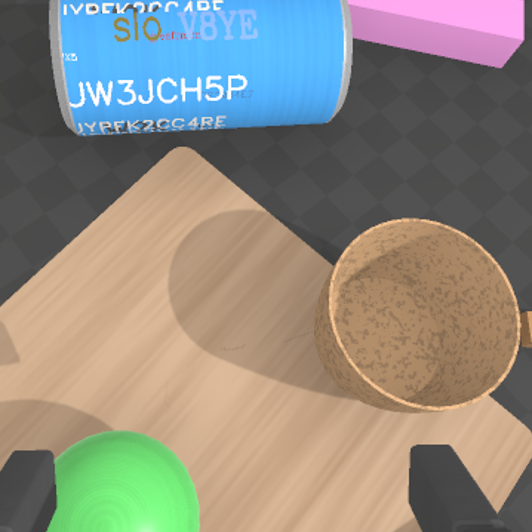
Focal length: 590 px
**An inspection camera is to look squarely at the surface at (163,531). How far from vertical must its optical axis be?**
37°

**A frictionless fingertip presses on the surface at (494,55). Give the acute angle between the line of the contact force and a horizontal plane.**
0°

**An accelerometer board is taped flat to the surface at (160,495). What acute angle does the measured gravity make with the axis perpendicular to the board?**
39°

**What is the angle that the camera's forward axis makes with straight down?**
20°

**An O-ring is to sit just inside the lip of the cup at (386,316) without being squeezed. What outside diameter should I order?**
65mm

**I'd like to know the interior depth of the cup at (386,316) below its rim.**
52mm

